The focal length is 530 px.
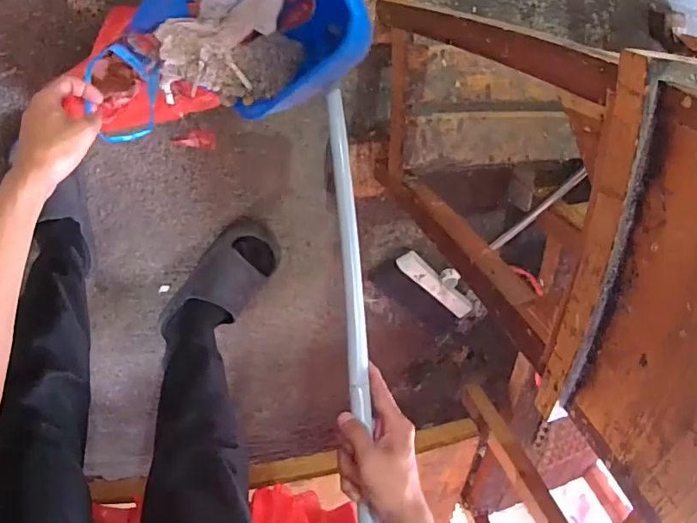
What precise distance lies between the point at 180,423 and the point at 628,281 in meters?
0.586

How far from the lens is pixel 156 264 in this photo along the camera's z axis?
902mm

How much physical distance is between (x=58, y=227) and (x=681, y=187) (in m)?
0.790

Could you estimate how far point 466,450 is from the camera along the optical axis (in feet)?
3.691

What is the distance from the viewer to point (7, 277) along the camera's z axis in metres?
0.331

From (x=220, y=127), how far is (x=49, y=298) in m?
0.386

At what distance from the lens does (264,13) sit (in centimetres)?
54.0

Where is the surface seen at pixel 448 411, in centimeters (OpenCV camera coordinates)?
(26.1, 37.2, 128.5)

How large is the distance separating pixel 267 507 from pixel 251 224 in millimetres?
470

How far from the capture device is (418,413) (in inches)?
50.95

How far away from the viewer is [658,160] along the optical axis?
33.0 cm

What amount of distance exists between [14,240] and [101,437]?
2.899ft

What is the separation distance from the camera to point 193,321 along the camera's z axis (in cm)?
84.9

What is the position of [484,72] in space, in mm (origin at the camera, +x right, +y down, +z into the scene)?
(213, -273, 742)

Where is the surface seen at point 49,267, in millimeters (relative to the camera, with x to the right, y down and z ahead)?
(-437, 14, 695)

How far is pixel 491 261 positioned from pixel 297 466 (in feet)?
2.020

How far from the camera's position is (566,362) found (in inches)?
17.32

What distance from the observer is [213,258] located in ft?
2.953
